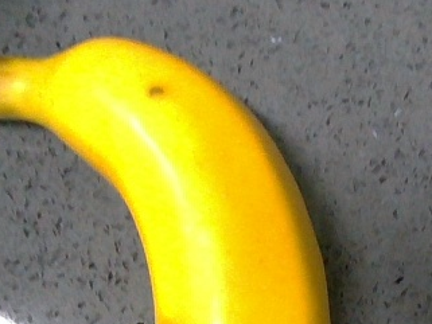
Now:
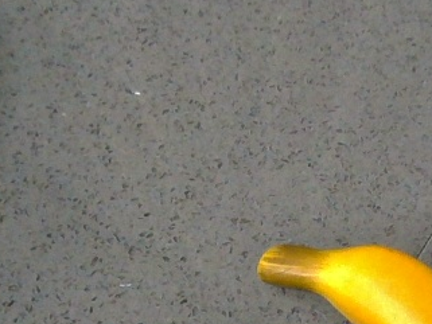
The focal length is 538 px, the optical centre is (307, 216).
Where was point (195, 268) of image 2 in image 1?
[364, 14]
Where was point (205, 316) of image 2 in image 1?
[386, 71]
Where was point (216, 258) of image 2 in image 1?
[388, 3]
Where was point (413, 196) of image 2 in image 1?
out of view
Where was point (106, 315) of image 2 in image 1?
[260, 74]
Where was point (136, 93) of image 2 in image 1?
out of view
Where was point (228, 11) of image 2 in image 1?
out of view
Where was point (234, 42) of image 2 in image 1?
out of view
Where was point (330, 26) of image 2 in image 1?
out of view
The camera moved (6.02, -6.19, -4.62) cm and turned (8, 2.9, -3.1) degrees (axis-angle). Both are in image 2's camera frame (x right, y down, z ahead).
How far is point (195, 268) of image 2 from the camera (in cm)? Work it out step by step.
Same point in image 1: (364, 14)
Lens distortion: small
Without the rotation = (364, 14) rotated by (-8, -2.9, 3.1) degrees = (343, 99)
Shift in y = 99 − 268 = -169 px
Pixels from centre = 99 − 216 = -117 px
Depth = (focal length × move down − pixels from centre × move ahead) ÷ shift = (538 × (-6.19) − (-117) × (-4.62)) ÷ (-169) = (-3330.22 − 540.54) ÷ (-169) = -3870.76 ÷ (-169) = 22.9 cm
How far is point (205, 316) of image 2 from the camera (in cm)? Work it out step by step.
Same point in image 1: (386, 71)
Lens distortion: small
Without the rotation = (386, 71) rotated by (-8, -2.9, 3.1) degrees = (362, 153)
Shift in y = 153 − 316 = -163 px
Pixels from centre = 153 − 216 = -63 px
Depth = (focal length × move down − pixels from centre × move ahead) ÷ shift = (538 × (-6.19) − (-63) × (-4.62)) ÷ (-163) = (-3330.22 − 291.06) ÷ (-163) = -3621.28 ÷ (-163) = 22.2 cm
